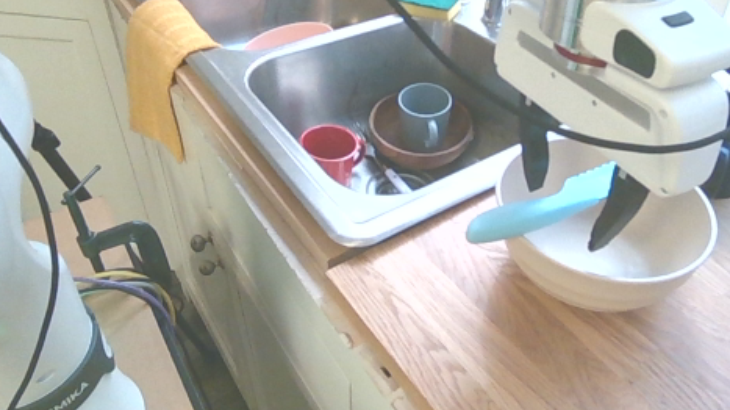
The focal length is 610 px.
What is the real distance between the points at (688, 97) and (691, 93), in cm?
0.4
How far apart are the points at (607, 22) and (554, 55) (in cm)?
8.8
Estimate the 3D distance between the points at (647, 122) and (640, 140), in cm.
1.4
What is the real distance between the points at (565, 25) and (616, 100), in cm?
6.3
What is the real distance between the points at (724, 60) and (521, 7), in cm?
16.0
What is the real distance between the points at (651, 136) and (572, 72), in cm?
8.0
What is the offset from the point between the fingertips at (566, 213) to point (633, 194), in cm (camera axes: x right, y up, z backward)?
2.3, 2.4, 8.0
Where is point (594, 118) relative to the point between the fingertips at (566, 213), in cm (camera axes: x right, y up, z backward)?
-0.9, 7.9, 9.1
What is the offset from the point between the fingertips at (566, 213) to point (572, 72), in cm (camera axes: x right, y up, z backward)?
-2.0, 11.3, 7.8
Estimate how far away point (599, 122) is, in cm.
42.9
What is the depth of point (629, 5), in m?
0.370
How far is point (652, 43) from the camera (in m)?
0.353
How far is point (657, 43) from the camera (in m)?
0.353
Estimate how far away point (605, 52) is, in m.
0.382
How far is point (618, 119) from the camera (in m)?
0.411
